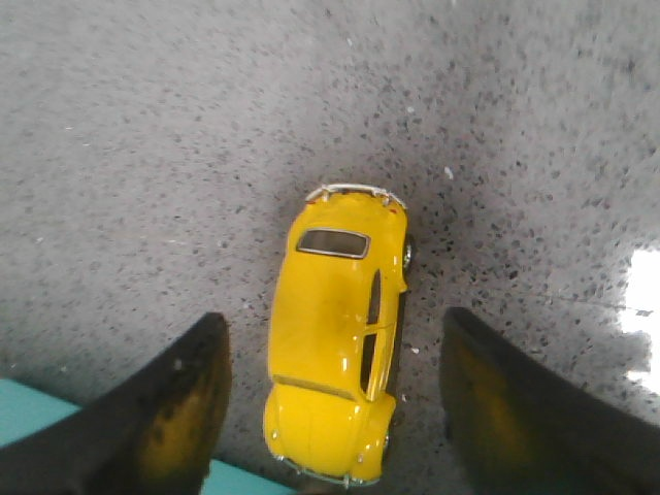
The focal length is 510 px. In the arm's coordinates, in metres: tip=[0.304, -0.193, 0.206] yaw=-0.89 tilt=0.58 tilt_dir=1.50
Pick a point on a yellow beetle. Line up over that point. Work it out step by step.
Yellow beetle: at (335, 320)
Spot straight below the gripper: (422, 320)
Error right in the image ~ -0.019 m
Error up in the image ~ 0.004 m
Image right, in the arm's axes = (cos(yaw), sin(yaw)) = (cos(-0.89), sin(-0.89)) = (0.629, -0.777)
Image up, in the arm's axes = (-sin(yaw), cos(yaw)) = (0.777, 0.629)
Move = error right * image right + error up * image up = -0.019 * (0.629, -0.777) + 0.004 * (0.777, 0.629) = (-0.009, 0.017) m
New position = tip + move = (0.304, -0.193) + (-0.009, 0.017) = (0.295, -0.176) m
Distance to move = sqrt((-0.009)**2 + 0.017**2) = 0.019 m
Lined up to begin with (within 0.02 m)? 0.019 < 0.02, so yes
